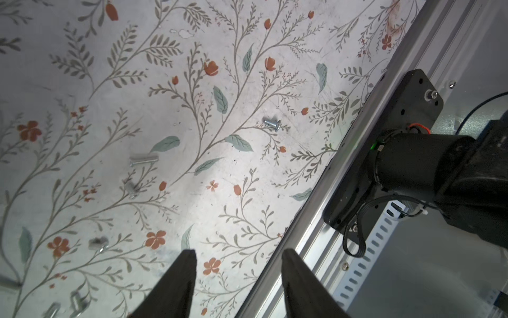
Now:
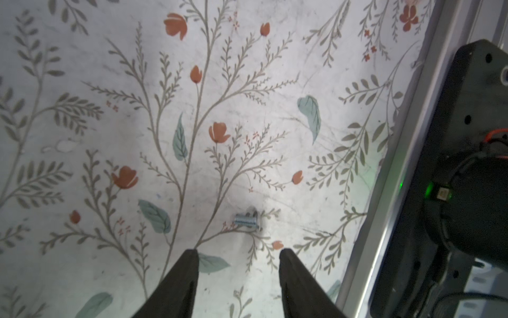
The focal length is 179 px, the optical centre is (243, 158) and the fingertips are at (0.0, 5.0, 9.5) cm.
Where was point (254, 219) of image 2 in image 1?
[276, 125]
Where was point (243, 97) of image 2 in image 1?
[288, 48]
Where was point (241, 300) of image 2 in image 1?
[252, 176]
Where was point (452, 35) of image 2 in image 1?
[406, 62]
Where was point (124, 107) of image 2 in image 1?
[223, 25]
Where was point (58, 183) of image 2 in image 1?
[173, 55]
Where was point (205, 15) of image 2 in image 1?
out of view
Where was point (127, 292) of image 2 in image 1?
[189, 142]
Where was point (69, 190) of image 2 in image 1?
[177, 62]
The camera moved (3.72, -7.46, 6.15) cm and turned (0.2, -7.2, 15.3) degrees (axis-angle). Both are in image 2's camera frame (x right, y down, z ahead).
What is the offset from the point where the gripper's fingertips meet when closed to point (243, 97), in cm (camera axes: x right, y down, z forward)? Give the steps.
In image 1: (288, 48)
Lens distortion: small, but non-square pixels can throw off triangulation
Depth ≈ 10.6 cm
Right of the camera ≈ 0.0 cm
Down from the camera ≈ -3.4 cm
Offset = (right, down, depth) − fingertips = (0.0, -3.4, 10.6) − (0.0, 5.0, 9.5) = (0.0, -8.4, 1.1) cm
Would closing now pinch that exact spot? no
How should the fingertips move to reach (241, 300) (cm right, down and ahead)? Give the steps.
In image 1: (252, 176)
Lens distortion: small
Without the rotation = (252, 176) rotated by (-0.2, 7.2, -15.3) degrees = (279, 171)
Shift in y = 171 − 300 = -129 px
Pixels from centre = 171 − 158 = 13 px
Depth = (focal length × move down − pixels from centre × move ahead) / shift = (179 × (-7.46) − 13 × 6.15) / (-129) = (-1335.34 − 79.95) / (-129) = -1415.29 / (-129) = 11.0 cm
Right of the camera ≈ -0.1 cm
Down from the camera ≈ 8.2 cm
Offset = (right, down, depth) − fingertips = (-0.1, 8.2, 11.0) − (0.0, 5.0, 9.5) = (-0.1, 3.2, 1.5) cm
Would closing now pinch that exact spot? no
